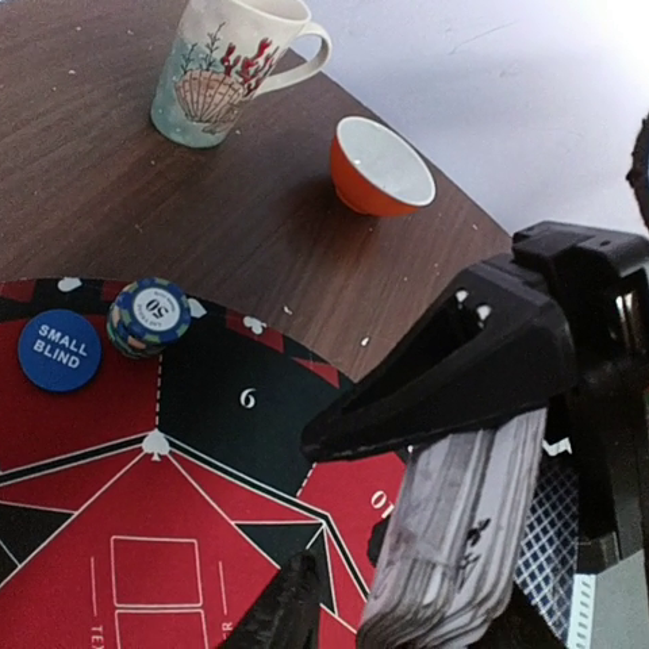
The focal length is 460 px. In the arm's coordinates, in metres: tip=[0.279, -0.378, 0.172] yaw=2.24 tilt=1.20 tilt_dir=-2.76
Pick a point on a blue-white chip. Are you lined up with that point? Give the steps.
Blue-white chip: pixel (60, 344)
Where the gripper would land if it went straight down: (391, 571)
Gap right in the image ≈ -0.115 m
Gap up in the image ≈ 0.105 m
Image right, in the arm's axes = (cos(yaw), sin(yaw)) = (cos(2.24), sin(2.24)) = (-0.620, 0.784)
Image up, in the arm's axes = (-sin(yaw), cos(yaw)) = (-0.784, -0.620)
Move = gap right * image right + gap up * image up = -0.115 * (-0.620, 0.784) + 0.105 * (-0.784, -0.620) = (-0.011, -0.155) m
New position = tip + move = (0.279, -0.378) + (-0.011, -0.155) = (0.268, -0.533) m
Length of the move = sqrt((-0.011)^2 + (-0.155)^2) = 0.155 m
Lined up (within 0.02 m)? 0.155 >= 0.02, so no
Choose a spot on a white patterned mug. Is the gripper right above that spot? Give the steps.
White patterned mug: pixel (231, 41)
Where the gripper would land if it went straight down: (391, 571)
Gap right in the image ≈ -0.111 m
Gap up in the image ≈ 0.302 m
Image right, in the arm's axes = (cos(yaw), sin(yaw)) = (cos(2.24), sin(2.24)) = (-0.620, 0.784)
Image up, in the arm's axes = (-sin(yaw), cos(yaw)) = (-0.784, -0.620)
Move = gap right * image right + gap up * image up = -0.111 * (-0.620, 0.784) + 0.302 * (-0.784, -0.620) = (-0.168, -0.274) m
New position = tip + move = (0.279, -0.378) + (-0.168, -0.274) = (0.111, -0.652) m
Length of the move = sqrt((-0.168)^2 + (-0.274)^2) = 0.321 m
Lined up (within 0.02 m)? 0.321 >= 0.02, so no
